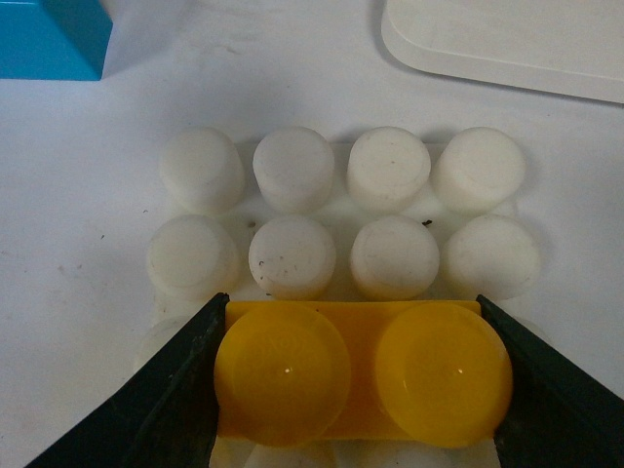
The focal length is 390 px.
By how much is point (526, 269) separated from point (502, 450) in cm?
5.0

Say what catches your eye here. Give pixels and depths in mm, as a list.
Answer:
- yellow block [363,375]: 81 mm
- blue block [50,36]: 130 mm

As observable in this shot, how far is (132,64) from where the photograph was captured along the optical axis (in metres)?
0.145

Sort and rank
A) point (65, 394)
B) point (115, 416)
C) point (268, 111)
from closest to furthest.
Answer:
point (115, 416) → point (65, 394) → point (268, 111)

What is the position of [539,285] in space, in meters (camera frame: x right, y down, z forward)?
(0.075, 0.015, 0.127)

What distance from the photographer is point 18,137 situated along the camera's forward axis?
135mm

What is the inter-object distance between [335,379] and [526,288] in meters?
0.068

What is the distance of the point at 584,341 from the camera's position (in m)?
0.123

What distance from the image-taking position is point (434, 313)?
0.074 meters

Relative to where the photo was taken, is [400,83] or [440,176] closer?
[440,176]

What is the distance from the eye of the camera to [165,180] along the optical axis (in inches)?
4.52

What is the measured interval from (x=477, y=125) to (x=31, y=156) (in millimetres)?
159

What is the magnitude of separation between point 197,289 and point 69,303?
4.9 centimetres

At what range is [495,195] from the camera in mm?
117

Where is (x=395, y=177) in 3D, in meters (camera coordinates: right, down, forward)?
(0.025, -0.019, 0.117)

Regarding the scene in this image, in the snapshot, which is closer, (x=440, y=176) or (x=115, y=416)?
(x=115, y=416)

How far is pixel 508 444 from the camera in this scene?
8.0 centimetres

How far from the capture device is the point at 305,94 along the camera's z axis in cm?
14.5
